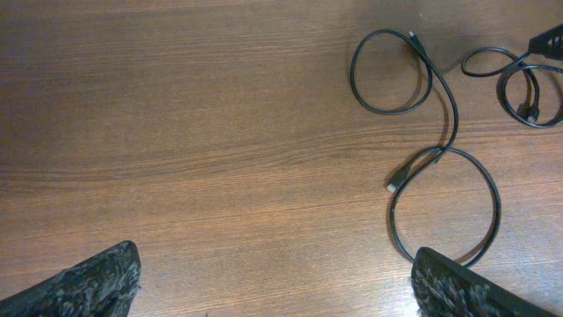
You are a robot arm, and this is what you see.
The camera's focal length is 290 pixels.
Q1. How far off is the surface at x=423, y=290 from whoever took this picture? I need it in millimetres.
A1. 90mm.

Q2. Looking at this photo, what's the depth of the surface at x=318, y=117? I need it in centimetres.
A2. 42.5cm.

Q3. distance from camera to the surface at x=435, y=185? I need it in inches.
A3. 16.1in.

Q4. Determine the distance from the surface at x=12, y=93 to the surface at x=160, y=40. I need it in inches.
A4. 8.9in.

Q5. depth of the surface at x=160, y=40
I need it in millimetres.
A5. 445mm.

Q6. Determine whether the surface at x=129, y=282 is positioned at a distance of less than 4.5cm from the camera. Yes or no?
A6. No.

